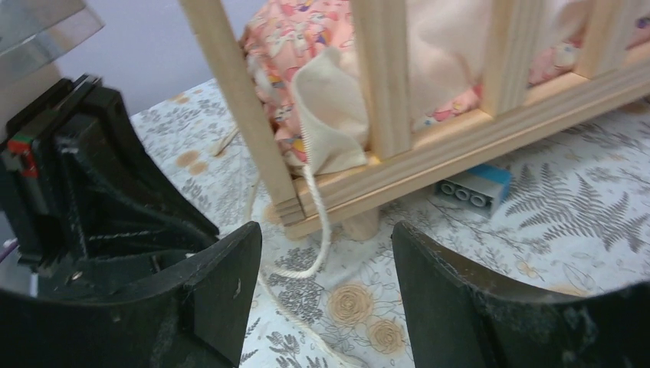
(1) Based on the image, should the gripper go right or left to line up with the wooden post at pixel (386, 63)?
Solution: Right
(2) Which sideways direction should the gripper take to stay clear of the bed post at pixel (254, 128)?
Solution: Right
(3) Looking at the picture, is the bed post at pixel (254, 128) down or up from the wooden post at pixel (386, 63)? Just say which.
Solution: Down
